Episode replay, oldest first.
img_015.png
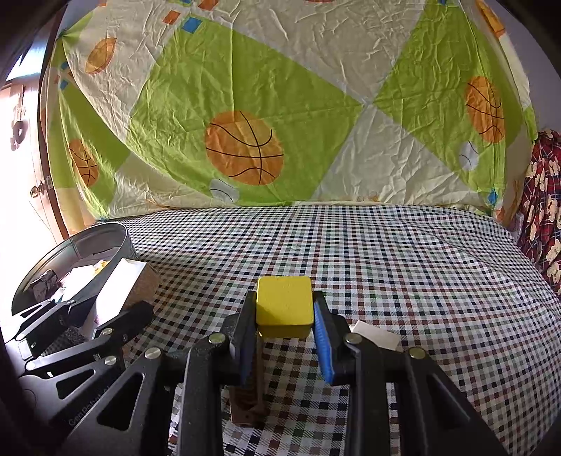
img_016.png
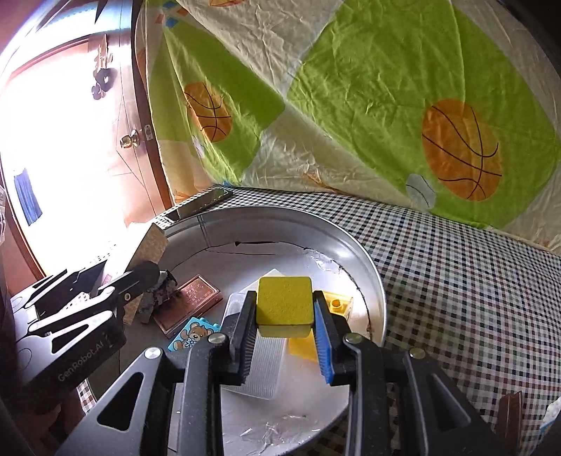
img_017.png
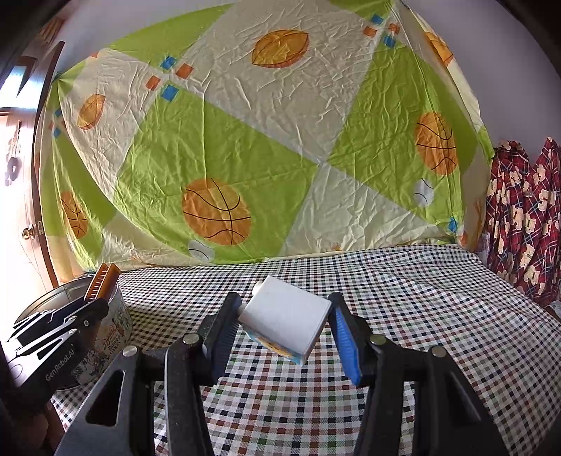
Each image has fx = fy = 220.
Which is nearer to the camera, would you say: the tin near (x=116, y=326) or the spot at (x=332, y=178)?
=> The tin near (x=116, y=326) is closest.
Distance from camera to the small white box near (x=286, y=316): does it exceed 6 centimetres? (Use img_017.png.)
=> Yes
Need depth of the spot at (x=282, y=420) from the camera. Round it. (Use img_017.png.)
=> Somewhere near 14 centimetres.
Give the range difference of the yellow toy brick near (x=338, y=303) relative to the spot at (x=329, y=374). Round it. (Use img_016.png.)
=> 9 centimetres, approximately.
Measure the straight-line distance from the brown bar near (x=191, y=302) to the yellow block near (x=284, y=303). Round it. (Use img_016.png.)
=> I'd say 13 centimetres.
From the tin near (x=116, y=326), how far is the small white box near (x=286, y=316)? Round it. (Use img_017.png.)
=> Best guess: 27 centimetres.
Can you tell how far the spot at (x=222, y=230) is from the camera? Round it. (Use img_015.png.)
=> The depth is 38 centimetres.
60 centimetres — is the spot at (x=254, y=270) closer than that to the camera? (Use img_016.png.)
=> Yes
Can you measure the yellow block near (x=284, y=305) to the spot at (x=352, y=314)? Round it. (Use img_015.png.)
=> Around 12 centimetres, point to point.
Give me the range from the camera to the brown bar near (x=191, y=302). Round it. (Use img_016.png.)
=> Close to 20 centimetres.
